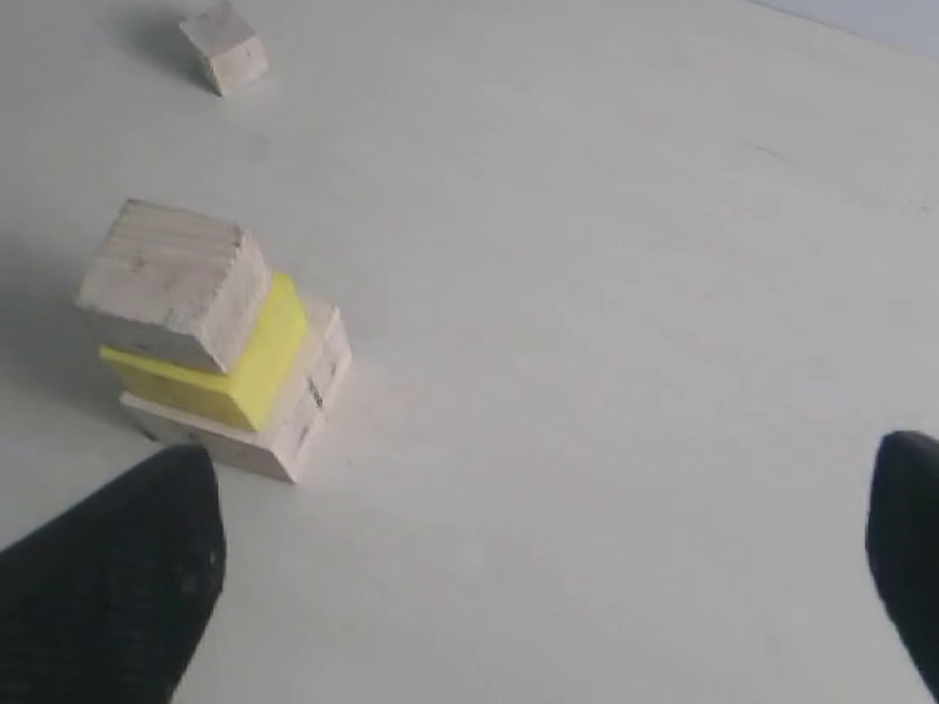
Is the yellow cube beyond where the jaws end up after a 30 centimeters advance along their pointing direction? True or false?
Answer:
False.
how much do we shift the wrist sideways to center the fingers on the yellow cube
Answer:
Left by 12.8 centimeters.
